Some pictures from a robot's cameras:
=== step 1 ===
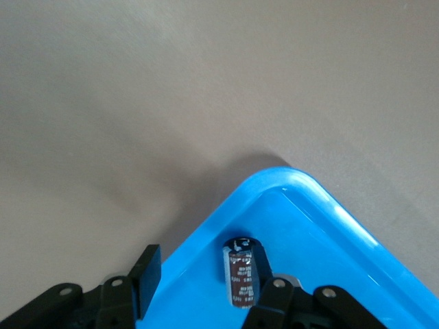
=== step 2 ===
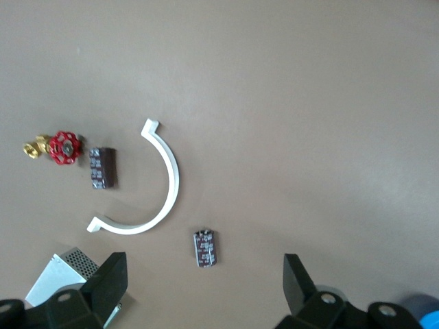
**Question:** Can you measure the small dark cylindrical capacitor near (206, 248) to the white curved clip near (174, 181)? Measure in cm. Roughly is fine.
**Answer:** Somewhere around 11 centimeters.

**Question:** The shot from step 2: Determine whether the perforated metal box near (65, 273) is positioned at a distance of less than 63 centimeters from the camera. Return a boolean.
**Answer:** True

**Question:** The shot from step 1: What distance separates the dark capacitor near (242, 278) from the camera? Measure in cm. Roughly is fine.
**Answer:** 19 centimeters.

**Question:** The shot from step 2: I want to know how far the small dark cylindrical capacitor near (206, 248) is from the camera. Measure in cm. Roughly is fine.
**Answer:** I'd say 38 centimeters.

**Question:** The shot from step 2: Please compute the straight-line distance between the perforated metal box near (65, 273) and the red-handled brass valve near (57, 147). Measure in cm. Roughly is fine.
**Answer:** Just about 19 centimeters.

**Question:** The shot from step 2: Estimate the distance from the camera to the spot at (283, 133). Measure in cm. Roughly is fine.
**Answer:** That's 38 centimeters.

